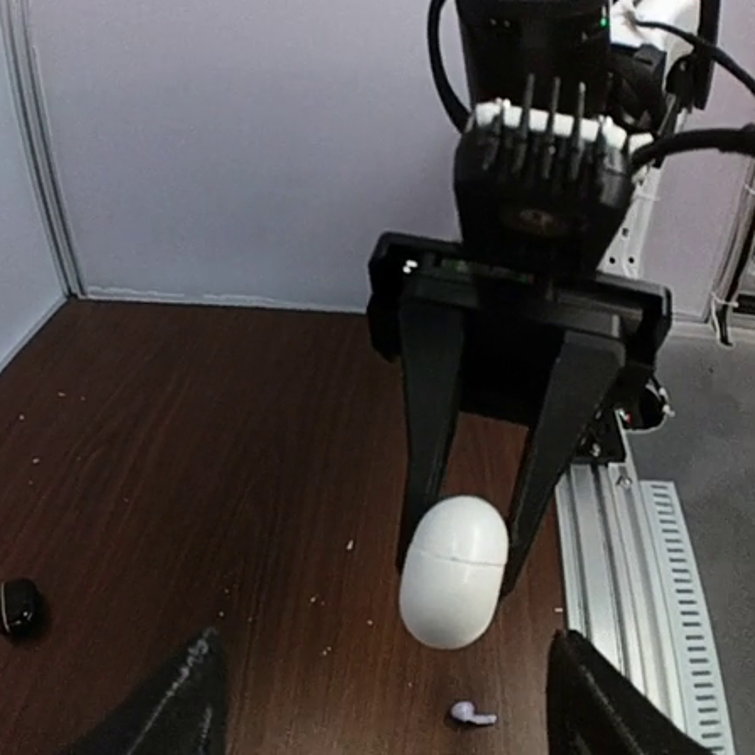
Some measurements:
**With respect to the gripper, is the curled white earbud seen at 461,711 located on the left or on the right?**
right

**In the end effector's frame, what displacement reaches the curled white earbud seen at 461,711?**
5.3 cm right, 27.2 cm down, 15.1 cm forward

